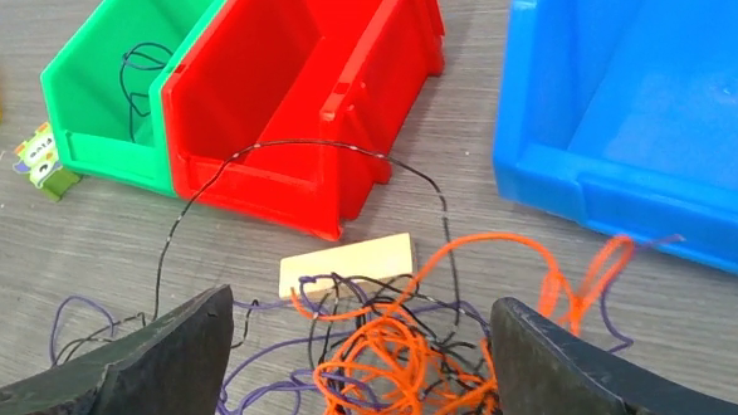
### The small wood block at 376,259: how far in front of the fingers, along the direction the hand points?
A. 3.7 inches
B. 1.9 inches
A

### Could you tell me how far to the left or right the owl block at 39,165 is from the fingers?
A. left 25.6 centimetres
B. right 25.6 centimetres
A

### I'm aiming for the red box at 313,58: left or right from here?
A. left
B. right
A

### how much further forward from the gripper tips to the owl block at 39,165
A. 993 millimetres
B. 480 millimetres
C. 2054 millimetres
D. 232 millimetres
D

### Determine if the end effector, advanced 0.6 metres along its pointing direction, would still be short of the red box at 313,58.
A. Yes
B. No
B

